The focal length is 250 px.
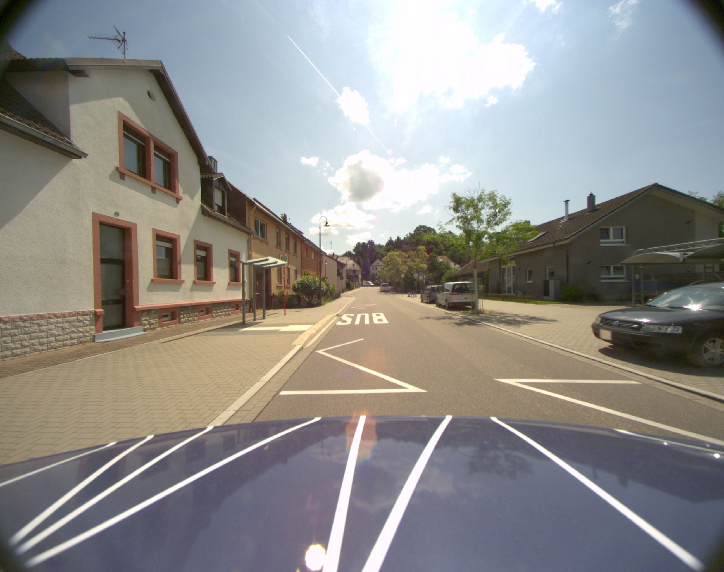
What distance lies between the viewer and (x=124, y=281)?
25.9ft

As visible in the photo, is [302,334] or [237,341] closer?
[237,341]

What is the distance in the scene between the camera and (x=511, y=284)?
88.4 ft

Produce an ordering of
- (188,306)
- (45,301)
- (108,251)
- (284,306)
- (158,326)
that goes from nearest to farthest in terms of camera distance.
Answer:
(45,301)
(108,251)
(158,326)
(188,306)
(284,306)

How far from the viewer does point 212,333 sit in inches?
361

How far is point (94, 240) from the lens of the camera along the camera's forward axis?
6.94 m

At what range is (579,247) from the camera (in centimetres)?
1854

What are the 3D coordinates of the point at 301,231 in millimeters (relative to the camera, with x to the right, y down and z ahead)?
(-7841, -7237, 32319)

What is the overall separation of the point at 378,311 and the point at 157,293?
39.2 feet

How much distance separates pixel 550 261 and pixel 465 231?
1270 centimetres

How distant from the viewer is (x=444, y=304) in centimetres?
1636

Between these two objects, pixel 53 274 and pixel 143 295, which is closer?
pixel 53 274

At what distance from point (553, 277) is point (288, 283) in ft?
74.1

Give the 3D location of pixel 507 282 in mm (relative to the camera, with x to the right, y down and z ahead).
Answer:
(15608, -726, 27465)

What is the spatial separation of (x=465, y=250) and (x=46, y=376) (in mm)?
14495

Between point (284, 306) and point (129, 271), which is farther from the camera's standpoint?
point (284, 306)

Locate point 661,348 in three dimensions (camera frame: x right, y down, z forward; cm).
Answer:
(524, 105, 447)

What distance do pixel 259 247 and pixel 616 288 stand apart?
25.6 metres

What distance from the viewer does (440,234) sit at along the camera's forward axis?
1394 centimetres

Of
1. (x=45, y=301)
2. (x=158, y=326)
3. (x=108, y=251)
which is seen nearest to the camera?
(x=45, y=301)

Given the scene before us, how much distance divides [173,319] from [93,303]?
286 centimetres

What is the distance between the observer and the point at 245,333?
886 centimetres

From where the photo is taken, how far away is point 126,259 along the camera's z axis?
792cm
